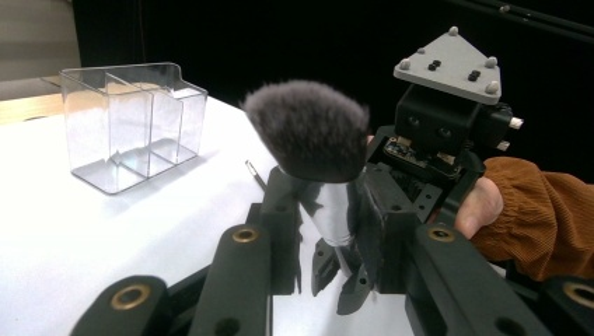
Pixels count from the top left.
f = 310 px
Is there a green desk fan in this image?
no
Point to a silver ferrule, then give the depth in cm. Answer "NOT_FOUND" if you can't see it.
column 334, row 210, 8.1 centimetres
